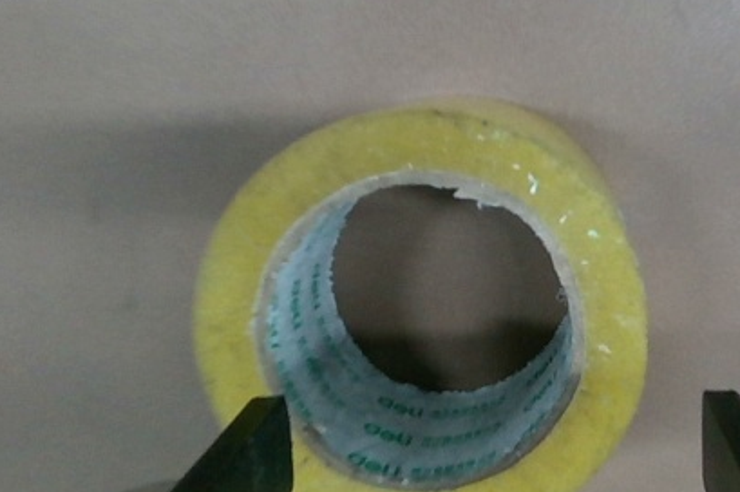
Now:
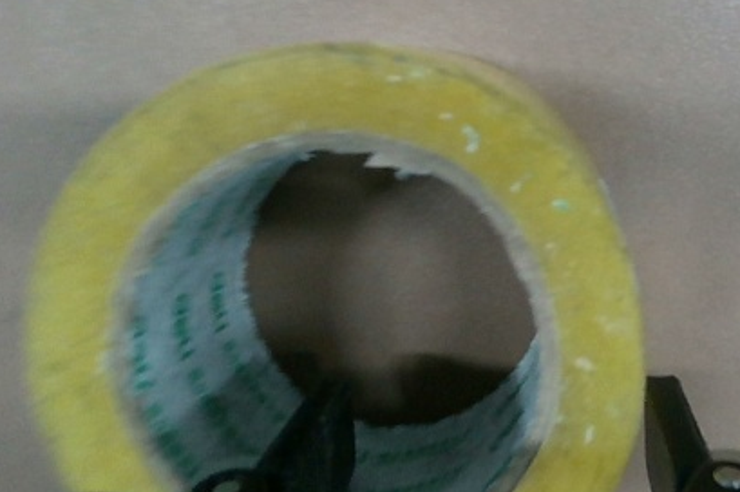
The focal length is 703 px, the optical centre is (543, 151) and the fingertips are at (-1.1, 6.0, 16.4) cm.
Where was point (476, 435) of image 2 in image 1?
[511, 399]
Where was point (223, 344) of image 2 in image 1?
[317, 319]
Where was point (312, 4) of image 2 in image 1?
[357, 60]
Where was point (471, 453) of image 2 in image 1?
[508, 412]
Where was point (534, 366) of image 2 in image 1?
[563, 347]
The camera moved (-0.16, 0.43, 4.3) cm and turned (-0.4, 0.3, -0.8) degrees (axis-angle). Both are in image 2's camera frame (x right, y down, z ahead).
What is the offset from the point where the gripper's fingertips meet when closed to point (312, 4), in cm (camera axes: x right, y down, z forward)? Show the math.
Match in image 1: (357, 60)
Lens distortion: small
Without the rotation = (357, 60) rotated by (0.4, -0.3, 0.8) degrees = (354, 52)
Parallax in y = 52 - 4 = 48 px
Pixels from centre = 52 - 151 = -99 px
Depth = (focal length · move down - pixels from centre · move ahead) / parallax = (703 · 0.43 - (-99) · 4.3) / 48 = (302.29 - (-425.7)) / 48 = 727.99 / 48 = 15.2 cm
Right of the camera = (x - centre x) · depth / focal length = (312 - 543) · 15.2 / 703 = -5.0 cm
Down from the camera = (y - centre y) · depth / focal length = (4 - 151) · 15.2 / 703 = -3.2 cm
Offset = (right, down, depth) - fingertips = (-5.0, -3.2, 15.2) - (-1.1, 6.0, 16.4) = (-3.9, -9.2, -1.2) cm
Between the fingers? no
